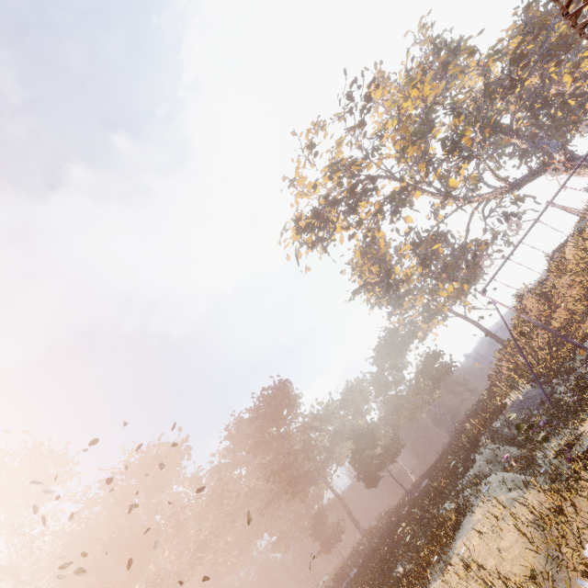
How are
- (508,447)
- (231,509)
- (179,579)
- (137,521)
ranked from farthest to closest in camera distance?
(231,509), (137,521), (179,579), (508,447)

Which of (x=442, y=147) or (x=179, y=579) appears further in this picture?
(x=179, y=579)

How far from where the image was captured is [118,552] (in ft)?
118

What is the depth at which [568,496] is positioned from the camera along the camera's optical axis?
665 cm

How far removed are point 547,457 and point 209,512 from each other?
52429 millimetres

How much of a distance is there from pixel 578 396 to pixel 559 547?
401 inches

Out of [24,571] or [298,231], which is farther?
[24,571]

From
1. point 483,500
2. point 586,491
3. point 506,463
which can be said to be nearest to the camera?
point 586,491

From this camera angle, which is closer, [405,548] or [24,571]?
[405,548]

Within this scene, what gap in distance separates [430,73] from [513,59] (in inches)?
373

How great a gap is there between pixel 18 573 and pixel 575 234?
66.4m

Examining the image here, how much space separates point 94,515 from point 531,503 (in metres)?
56.2

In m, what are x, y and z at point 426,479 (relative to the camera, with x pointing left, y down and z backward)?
(-14.65, 20.43, -32.44)

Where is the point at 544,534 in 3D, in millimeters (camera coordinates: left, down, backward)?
(-5040, 4836, -5918)

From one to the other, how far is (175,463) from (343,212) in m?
55.7

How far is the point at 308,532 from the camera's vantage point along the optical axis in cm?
5984

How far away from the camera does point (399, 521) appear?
23000 mm

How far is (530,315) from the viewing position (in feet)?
93.1

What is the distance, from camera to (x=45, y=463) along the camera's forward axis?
1743 inches

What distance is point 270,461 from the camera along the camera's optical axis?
5303 centimetres

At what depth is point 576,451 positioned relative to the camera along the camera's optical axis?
376 inches

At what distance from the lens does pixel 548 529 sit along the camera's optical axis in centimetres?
607

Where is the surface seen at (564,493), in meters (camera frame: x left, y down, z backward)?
(-6.36, 4.70, -6.91)
